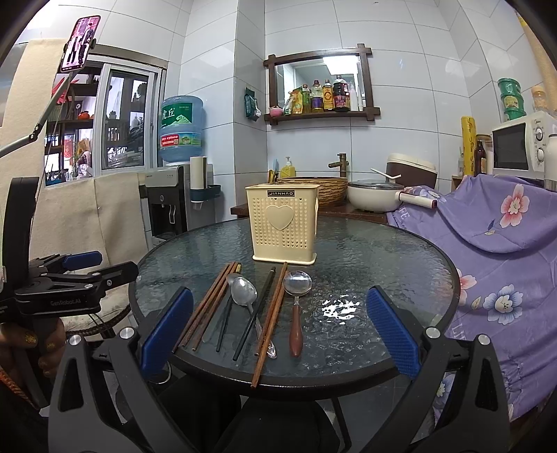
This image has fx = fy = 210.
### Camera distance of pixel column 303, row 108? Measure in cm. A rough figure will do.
Somewhere near 123 cm.

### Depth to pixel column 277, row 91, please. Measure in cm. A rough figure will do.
It's about 134 cm away.

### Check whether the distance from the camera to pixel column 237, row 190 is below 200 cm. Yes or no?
yes

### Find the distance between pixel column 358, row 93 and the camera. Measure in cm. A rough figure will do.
Depth: 110 cm.

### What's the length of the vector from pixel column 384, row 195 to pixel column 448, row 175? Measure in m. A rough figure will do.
Straight line: 0.68 m.

